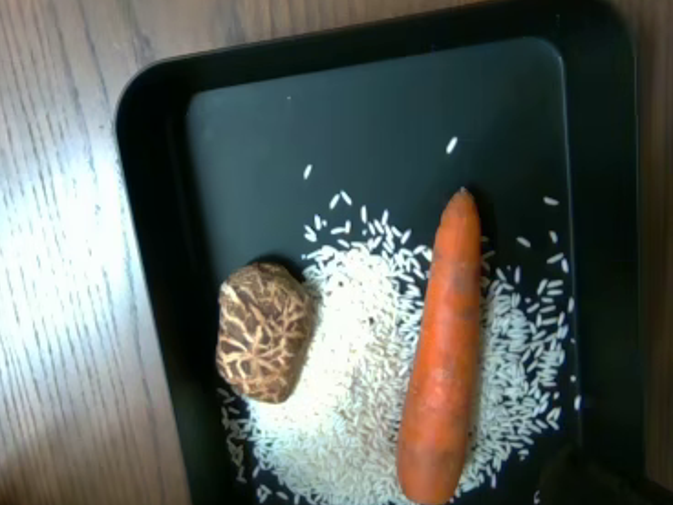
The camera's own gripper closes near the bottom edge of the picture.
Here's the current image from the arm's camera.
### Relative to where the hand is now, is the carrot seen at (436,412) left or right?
From the hand's current position, the carrot seen at (436,412) is to the right.

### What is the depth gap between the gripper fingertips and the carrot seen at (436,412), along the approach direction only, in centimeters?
The approach depth from the fingertips to the carrot seen at (436,412) is about 12.7cm.

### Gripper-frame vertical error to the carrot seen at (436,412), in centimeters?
The up/down move of the end effector in its own frame that lines it up with the carrot seen at (436,412) is 9.1cm down.

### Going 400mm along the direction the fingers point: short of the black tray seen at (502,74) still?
no

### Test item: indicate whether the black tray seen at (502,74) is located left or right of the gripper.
For alignment with the black tray seen at (502,74), the direction of travel is right.

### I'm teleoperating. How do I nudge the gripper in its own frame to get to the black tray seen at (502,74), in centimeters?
Using the gripper's own axes, the move from the fingertips to the black tray seen at (502,74) is 9.6cm right, 3.9cm up and 17.7cm forward.

